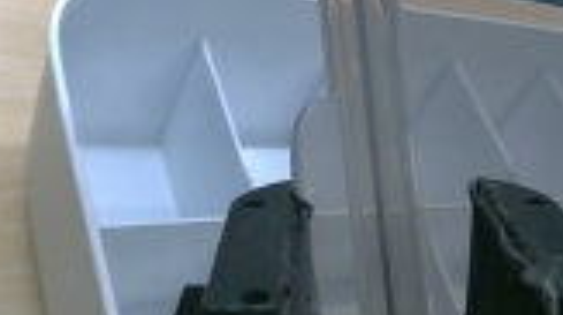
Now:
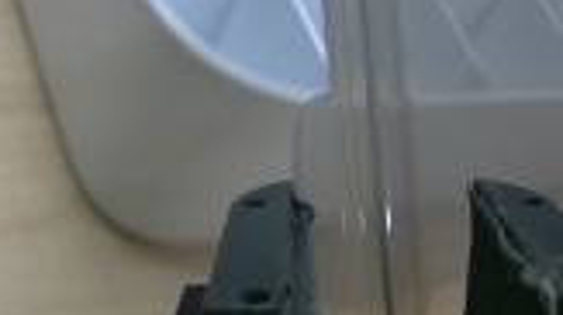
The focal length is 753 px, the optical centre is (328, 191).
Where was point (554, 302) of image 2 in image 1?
on the gripper
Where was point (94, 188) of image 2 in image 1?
out of view
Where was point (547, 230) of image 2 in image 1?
on the gripper
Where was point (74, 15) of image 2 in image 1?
out of view
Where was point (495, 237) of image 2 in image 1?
on the gripper
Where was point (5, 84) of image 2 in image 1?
out of view
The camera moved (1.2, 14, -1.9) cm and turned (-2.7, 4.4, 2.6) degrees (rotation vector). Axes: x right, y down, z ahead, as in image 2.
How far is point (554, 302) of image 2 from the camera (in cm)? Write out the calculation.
Match in image 1: it moves with the camera, so can't triangulate
Estimated depth ≈ 7.5 cm
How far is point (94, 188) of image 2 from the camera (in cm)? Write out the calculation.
Match in image 1: out of view, so can't triangulate
Estimated depth ≈ 20.6 cm
